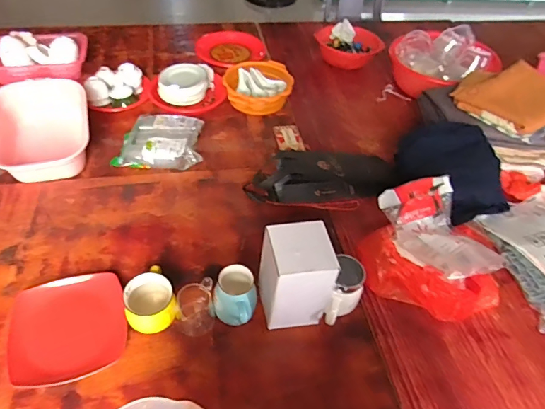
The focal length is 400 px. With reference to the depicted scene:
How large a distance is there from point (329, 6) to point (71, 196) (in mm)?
1793

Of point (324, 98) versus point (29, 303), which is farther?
point (324, 98)

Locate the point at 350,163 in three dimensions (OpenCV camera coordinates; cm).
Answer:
(19.7, -10.5, 103.3)

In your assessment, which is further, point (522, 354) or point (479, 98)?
point (479, 98)

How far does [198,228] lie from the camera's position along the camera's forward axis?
0.947 m

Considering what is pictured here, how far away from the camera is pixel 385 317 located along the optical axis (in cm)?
82.8

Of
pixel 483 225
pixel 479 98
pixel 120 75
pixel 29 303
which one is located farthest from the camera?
pixel 120 75

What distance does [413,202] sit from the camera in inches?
36.20

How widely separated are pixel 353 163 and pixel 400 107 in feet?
1.357

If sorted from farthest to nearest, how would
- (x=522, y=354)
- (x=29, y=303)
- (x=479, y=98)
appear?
(x=479, y=98), (x=522, y=354), (x=29, y=303)

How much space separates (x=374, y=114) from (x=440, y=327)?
0.760 meters

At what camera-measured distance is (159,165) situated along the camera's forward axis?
1049 mm

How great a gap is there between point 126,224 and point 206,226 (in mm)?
190

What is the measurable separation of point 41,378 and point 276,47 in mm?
1341

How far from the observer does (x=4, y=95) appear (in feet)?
3.395

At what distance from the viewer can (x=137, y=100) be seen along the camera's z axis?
126.6cm

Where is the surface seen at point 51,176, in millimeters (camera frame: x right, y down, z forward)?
(-567, -72, 1004)

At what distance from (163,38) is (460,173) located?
1.210 m

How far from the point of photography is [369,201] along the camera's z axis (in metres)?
1.039

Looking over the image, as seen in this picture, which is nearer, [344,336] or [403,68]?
[344,336]

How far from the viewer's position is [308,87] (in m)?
1.418

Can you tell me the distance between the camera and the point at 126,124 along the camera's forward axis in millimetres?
1215

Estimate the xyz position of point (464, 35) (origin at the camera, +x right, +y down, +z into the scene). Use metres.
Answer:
(0.633, -0.558, 1.372)
